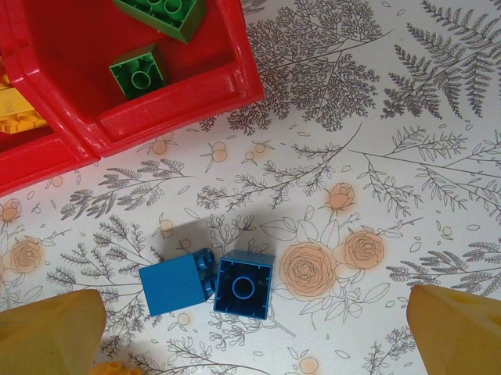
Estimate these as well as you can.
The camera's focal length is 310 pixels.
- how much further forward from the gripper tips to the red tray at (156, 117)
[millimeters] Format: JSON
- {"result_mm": 129}
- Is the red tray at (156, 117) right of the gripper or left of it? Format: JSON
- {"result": "left"}
